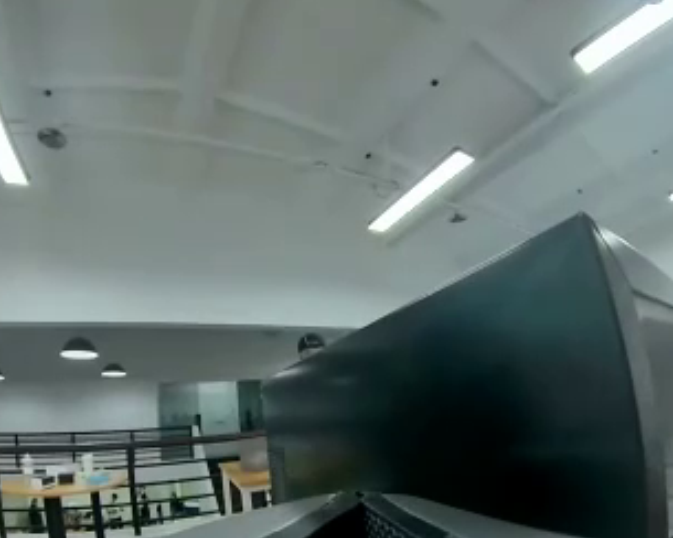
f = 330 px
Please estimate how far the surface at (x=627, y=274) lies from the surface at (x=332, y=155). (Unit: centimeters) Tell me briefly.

As the crow flies, the surface at (x=627, y=274) to the surface at (x=332, y=155) is 367.7 cm.

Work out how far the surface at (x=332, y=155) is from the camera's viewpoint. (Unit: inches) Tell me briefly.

The z-distance from the camera to the surface at (x=332, y=155) is 140.0 in.

